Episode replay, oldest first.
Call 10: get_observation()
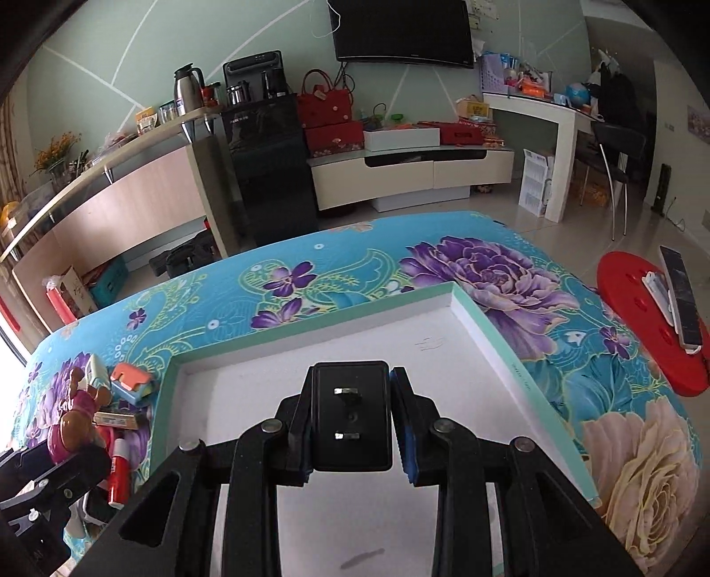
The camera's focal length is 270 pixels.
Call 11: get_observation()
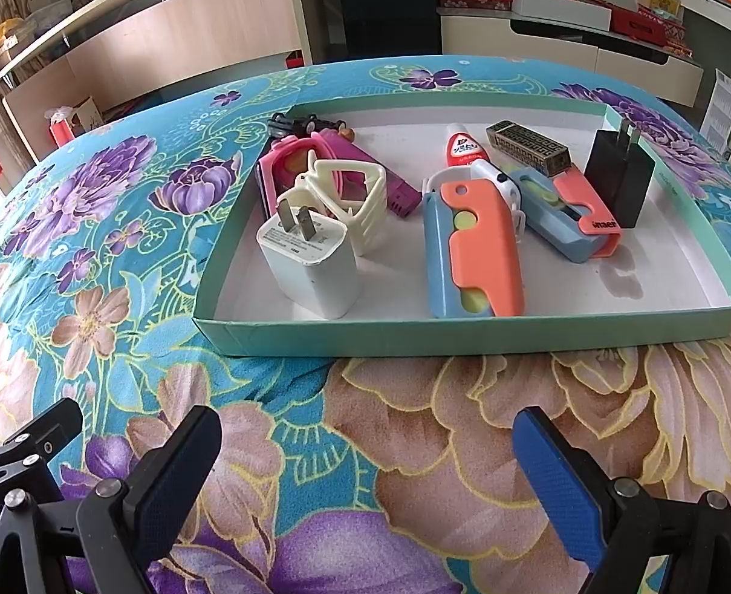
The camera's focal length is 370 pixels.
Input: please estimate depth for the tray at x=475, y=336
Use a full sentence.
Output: Seen from the camera, the tray at x=475, y=336 lies at a depth of 14.8 cm.
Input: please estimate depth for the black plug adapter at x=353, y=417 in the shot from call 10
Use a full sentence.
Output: Seen from the camera, the black plug adapter at x=353, y=417 in the shot from call 10 lies at a depth of 8.7 cm.
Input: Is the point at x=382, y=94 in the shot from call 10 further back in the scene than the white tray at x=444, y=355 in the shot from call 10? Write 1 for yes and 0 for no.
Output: 1
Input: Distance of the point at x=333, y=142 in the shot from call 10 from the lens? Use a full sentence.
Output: The distance between the lens and the point at x=333, y=142 in the shot from call 10 is 124.4 cm.
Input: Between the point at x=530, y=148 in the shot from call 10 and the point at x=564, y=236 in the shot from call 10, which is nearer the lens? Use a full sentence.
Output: Of the point at x=530, y=148 in the shot from call 10 and the point at x=564, y=236 in the shot from call 10, the one nearer the lens is the point at x=564, y=236 in the shot from call 10.
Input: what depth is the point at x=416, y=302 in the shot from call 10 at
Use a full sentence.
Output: From the look of it, the point at x=416, y=302 in the shot from call 10 is 25.9 cm from the camera.
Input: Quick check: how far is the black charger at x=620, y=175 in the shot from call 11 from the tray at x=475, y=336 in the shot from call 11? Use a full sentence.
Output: The distance separating the black charger at x=620, y=175 in the shot from call 11 and the tray at x=475, y=336 in the shot from call 11 is roughly 13.8 cm.
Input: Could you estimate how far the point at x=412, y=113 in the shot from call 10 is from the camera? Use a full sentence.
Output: The camera is separated from the point at x=412, y=113 in the shot from call 10 by 139.9 cm.
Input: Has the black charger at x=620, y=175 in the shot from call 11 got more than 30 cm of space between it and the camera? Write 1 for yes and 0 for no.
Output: 0
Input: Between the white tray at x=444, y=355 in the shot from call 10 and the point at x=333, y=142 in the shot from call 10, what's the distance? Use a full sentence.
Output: The white tray at x=444, y=355 in the shot from call 10 and the point at x=333, y=142 in the shot from call 10 sit about 137.0 cm from each other.
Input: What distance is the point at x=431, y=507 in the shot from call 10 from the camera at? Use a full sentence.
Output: Looking through the camera, the point at x=431, y=507 in the shot from call 10 is about 13.7 cm away.
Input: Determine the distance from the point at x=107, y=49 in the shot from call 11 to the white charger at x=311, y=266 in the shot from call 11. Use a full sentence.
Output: The white charger at x=311, y=266 in the shot from call 11 lies at a distance from the point at x=107, y=49 in the shot from call 11 of about 184.4 cm.
